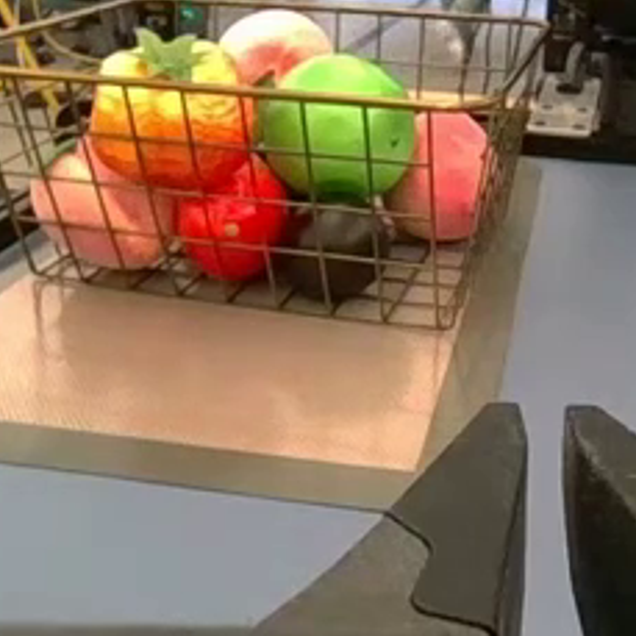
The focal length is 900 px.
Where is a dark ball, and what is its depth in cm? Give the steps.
Location: (340, 231)
Edge pixels: (284, 255), (387, 255)
Size in pixels = 387 - 284 = 103 px
True size: about 5.5 cm
Depth = focal length * true size / size in pixels = 900 * 5.5 / 103 = 48.1 cm
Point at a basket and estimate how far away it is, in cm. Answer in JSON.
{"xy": [234, 193], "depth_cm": 46.5}
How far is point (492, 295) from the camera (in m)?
0.498
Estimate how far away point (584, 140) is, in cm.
71.0
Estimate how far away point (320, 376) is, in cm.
42.0
